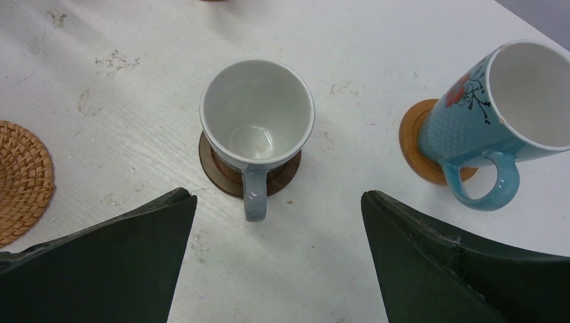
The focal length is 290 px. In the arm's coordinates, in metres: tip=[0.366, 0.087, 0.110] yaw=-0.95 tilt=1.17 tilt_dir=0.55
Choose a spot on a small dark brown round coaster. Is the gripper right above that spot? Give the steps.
Small dark brown round coaster: pixel (222, 175)
Spot straight below the gripper: (268, 206)
Error right in the image ~ -0.032 m
Error up in the image ~ 0.034 m
Image right, in the arm's axes = (cos(yaw), sin(yaw)) = (cos(-0.95), sin(-0.95)) = (0.582, -0.813)
Image up, in the arm's axes = (-sin(yaw), cos(yaw)) = (0.813, 0.582)
Move = error right * image right + error up * image up = -0.032 * (0.582, -0.813) + 0.034 * (0.813, 0.582) = (0.009, 0.046) m
Goal = tip + move = (0.366, 0.087) + (0.009, 0.046) = (0.375, 0.133) m
Distance to move = sqrt(0.009**2 + 0.046**2) = 0.047 m
Lined up (within 0.02 m)? 0.047 >= 0.02, so no
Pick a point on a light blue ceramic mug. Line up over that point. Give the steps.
Light blue ceramic mug: pixel (497, 122)
Spot straight below the gripper: (268, 206)
Error right in the image ~ 0.143 m
Error up in the image ~ 0.051 m
Image right, in the arm's axes = (cos(yaw), sin(yaw)) = (cos(-0.95), sin(-0.95)) = (0.582, -0.813)
Image up, in the arm's axes = (-sin(yaw), cos(yaw)) = (0.813, 0.582)
Move = error right * image right + error up * image up = 0.143 * (0.582, -0.813) + 0.051 * (0.813, 0.582) = (0.125, -0.087) m
Goal = tip + move = (0.366, 0.087) + (0.125, -0.087) = (0.491, 0.000) m
Distance to move = sqrt(0.125**2 + (-0.087)**2) = 0.152 m
Lined up already (within 0.02 m)? 0.152 >= 0.02, so no
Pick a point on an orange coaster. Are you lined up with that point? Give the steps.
Orange coaster: pixel (426, 168)
Spot straight below the gripper: (268, 206)
Error right in the image ~ 0.160 m
Error up in the image ~ 0.048 m
Image right, in the arm's axes = (cos(yaw), sin(yaw)) = (cos(-0.95), sin(-0.95)) = (0.582, -0.813)
Image up, in the arm's axes = (-sin(yaw), cos(yaw)) = (0.813, 0.582)
Move = error right * image right + error up * image up = 0.160 * (0.582, -0.813) + 0.048 * (0.813, 0.582) = (0.132, -0.102) m
Goal = tip + move = (0.366, 0.087) + (0.132, -0.102) = (0.498, -0.015) m
Distance to move = sqrt(0.132**2 + (-0.102)**2) = 0.167 m
Lined up (within 0.02 m)? 0.167 >= 0.02, so no
